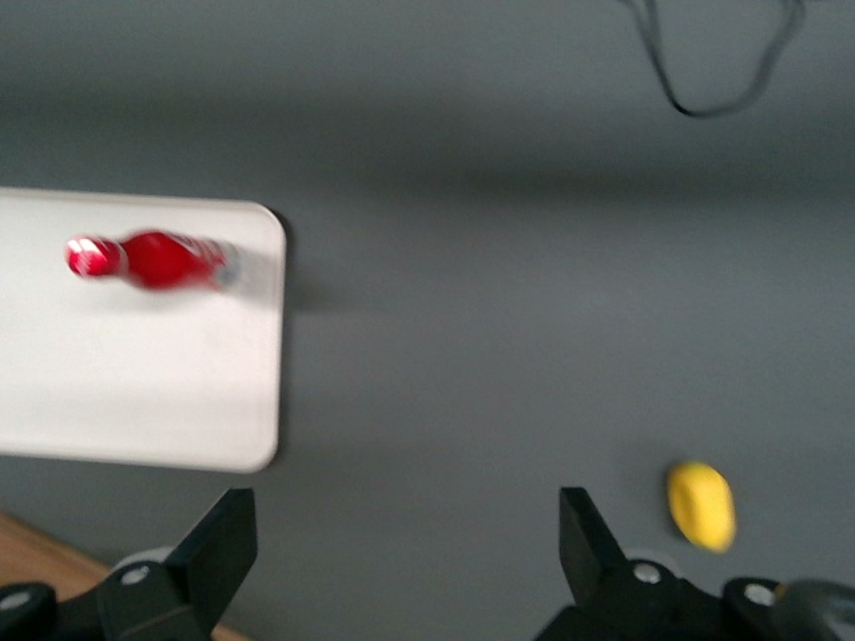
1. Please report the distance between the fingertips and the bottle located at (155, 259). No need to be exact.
The bottle located at (155, 259) is 0.32 meters away.
